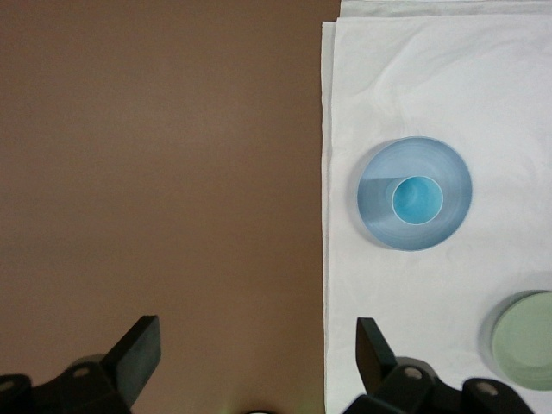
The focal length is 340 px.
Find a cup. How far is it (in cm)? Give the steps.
Location: (418, 198)
Opposite edges: (393, 198), (442, 203)
Apparent span = sqrt((442 - 393)^2 + (203 - 198)^2) = 49 px
Real span ≈ 8.2 cm
Distance from the camera = focal length * real span / apparent span = 340 * 8.2 / 49 = 56.9 cm
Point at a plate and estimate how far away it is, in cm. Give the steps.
Location: (379, 216)
Opposite edges: (357, 194), (471, 194)
Apparent span = 471 - 357 = 114 px
Real span ≈ 19.8 cm
Distance from the camera = focal length * real span / apparent span = 340 * 19.8 / 114 = 59.1 cm
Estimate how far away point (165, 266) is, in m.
0.634
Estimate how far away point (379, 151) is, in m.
0.578
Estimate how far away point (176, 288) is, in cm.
64.1
